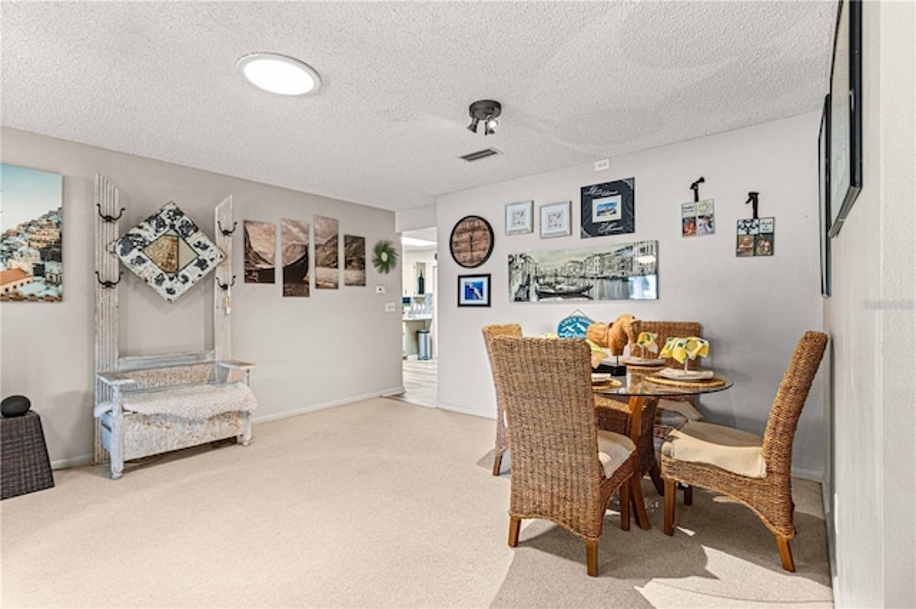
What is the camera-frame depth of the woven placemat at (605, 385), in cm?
221.1
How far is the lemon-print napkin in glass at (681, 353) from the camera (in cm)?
238.3
